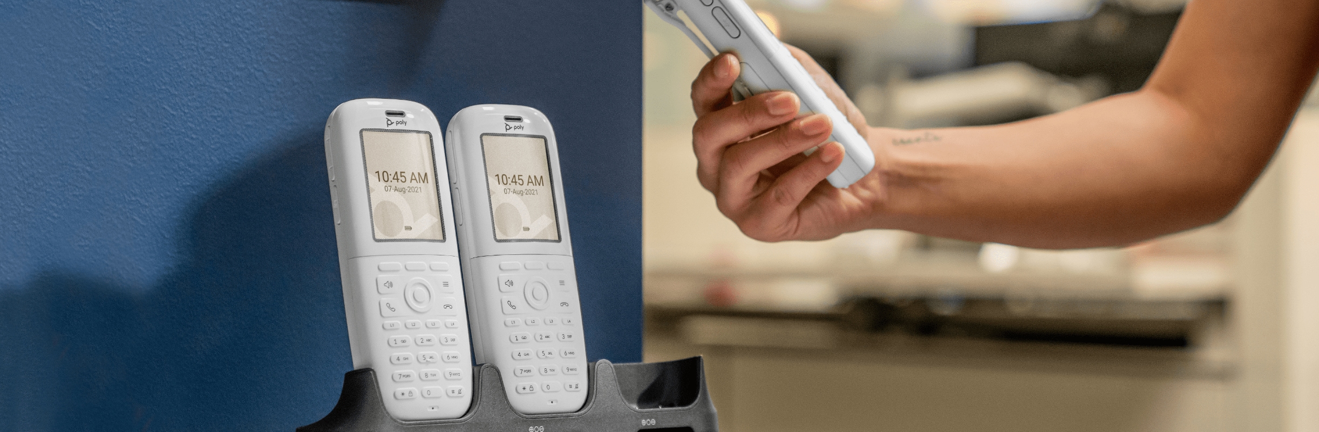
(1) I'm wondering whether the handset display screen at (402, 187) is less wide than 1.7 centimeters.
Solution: No
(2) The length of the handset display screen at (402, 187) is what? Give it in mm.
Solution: It's 52 millimeters long.
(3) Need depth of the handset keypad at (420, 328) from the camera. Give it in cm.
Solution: Around 52.7 centimeters.
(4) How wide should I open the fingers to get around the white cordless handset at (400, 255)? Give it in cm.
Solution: Something like 5.2 centimeters.
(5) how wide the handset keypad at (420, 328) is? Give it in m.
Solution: About 0.036 meters.
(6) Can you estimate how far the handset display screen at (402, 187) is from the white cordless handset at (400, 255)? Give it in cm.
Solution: The distance is about 3.2 centimeters.
